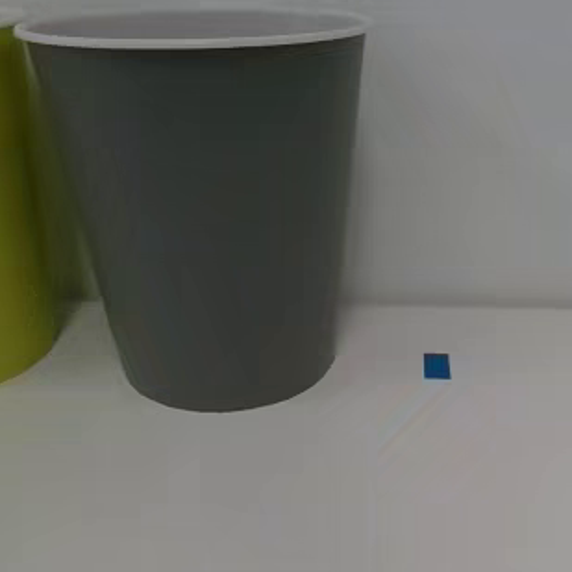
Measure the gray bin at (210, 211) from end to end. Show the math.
Real size ≈ 28.5 cm
Edges: (190, 12), (190, 410)
Apparent size = 410 - 12 = 398 px
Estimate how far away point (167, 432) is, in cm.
46.6
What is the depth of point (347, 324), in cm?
60.1
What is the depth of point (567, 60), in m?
0.528
